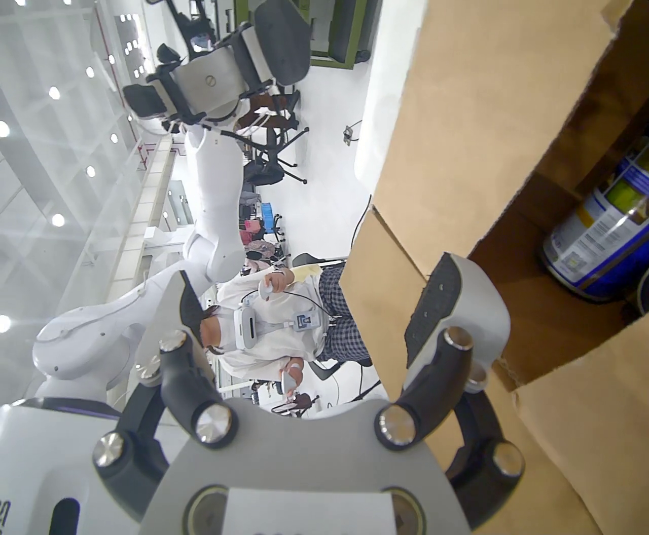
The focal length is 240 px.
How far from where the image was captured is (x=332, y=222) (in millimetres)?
2302

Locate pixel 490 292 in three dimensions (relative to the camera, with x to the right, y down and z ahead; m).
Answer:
(0.061, 0.012, 0.080)

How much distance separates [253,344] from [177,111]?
2.707 feet

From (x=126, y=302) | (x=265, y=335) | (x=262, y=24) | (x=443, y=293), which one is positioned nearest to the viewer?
(x=443, y=293)

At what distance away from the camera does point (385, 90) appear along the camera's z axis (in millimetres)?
424

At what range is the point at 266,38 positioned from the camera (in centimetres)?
18.1

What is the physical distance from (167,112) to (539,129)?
24.7cm

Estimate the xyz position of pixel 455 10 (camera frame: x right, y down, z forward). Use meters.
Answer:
(0.078, -0.136, 0.117)

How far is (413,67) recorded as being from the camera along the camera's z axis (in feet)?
0.511

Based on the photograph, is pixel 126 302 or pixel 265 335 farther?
pixel 265 335

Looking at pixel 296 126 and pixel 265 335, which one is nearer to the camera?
pixel 265 335

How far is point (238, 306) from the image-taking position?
967mm

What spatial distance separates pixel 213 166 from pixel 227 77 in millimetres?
178

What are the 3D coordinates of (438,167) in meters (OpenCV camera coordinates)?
(0.081, -0.059, 0.152)

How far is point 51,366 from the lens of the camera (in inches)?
12.27

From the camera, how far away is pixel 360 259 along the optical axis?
26.9 centimetres

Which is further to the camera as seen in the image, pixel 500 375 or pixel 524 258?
pixel 524 258

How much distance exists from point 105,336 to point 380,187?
454 mm

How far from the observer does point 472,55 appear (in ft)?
0.373

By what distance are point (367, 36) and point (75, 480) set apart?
191.2 cm

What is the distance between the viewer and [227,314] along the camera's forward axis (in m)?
0.958

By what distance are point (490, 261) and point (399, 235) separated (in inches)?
3.01

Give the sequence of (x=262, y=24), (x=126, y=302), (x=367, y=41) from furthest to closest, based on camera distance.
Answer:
(x=367, y=41) > (x=126, y=302) > (x=262, y=24)
